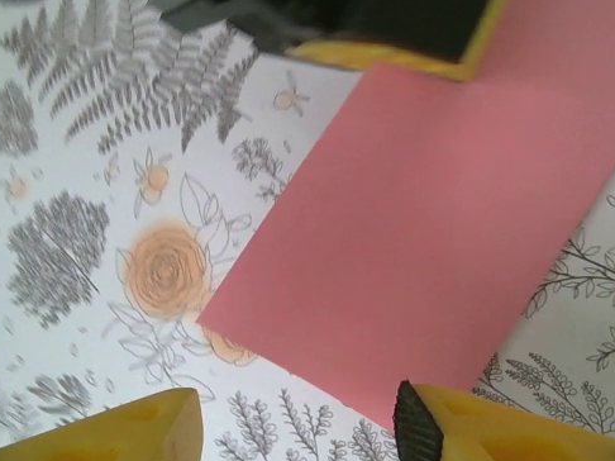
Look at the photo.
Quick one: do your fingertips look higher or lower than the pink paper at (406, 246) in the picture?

The fingertips are lower in the picture.

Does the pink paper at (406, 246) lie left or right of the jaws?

Pretty sure it's right.

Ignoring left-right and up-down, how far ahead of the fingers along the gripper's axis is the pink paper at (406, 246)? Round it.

Looks like 3 in.

